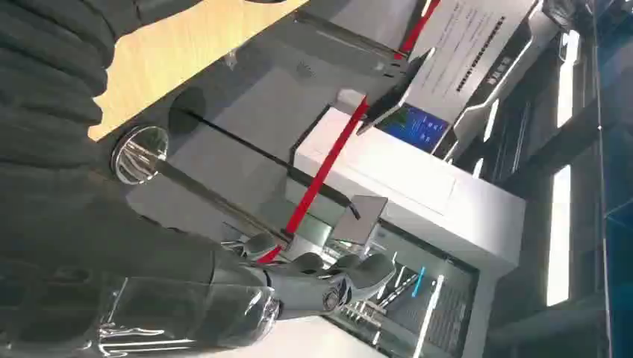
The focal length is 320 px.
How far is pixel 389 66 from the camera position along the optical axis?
1.555m
